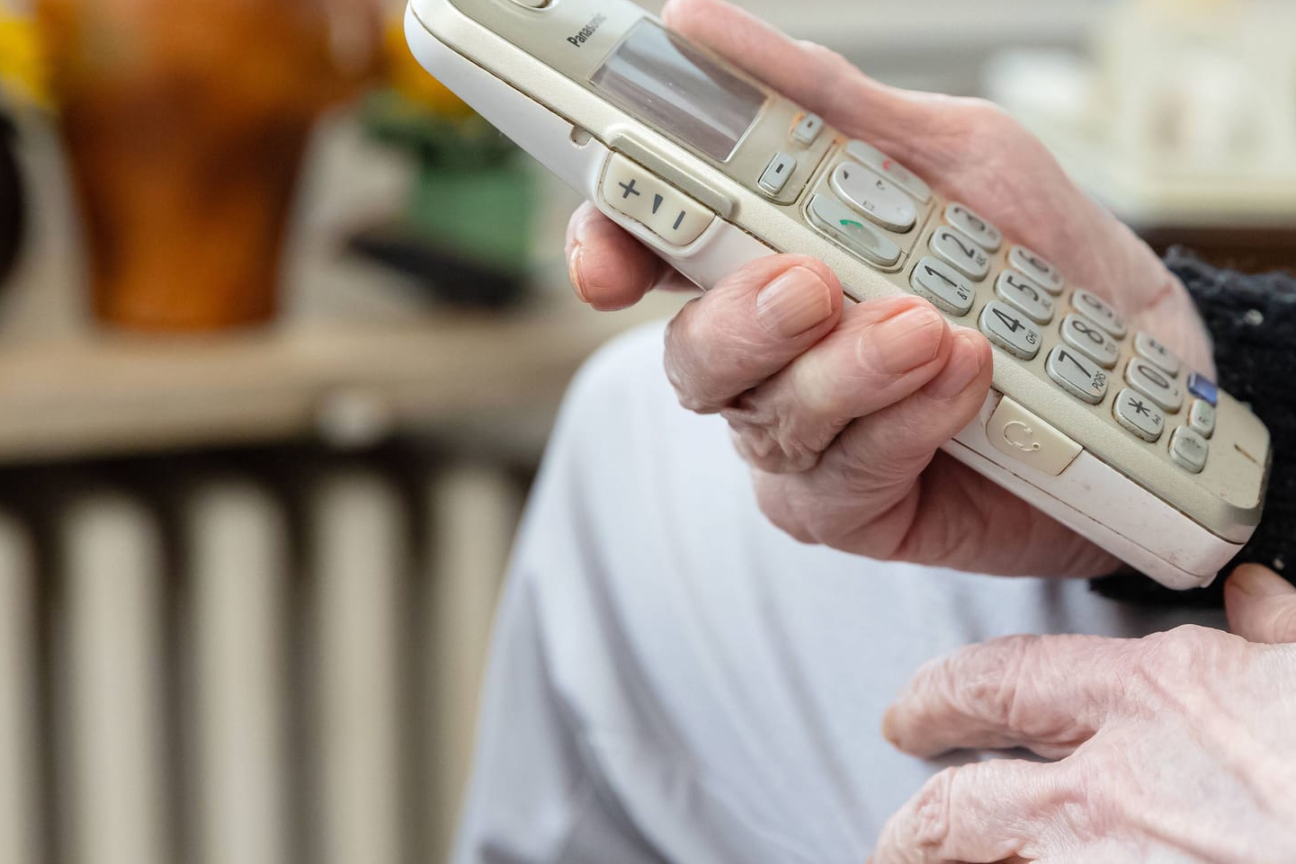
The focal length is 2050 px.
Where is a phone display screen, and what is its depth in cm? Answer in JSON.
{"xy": [679, 89], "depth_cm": 35.4}
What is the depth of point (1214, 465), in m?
0.356
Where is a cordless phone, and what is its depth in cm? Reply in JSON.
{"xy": [867, 230], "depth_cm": 35.4}
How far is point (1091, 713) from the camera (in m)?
0.335
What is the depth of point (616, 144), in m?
0.337
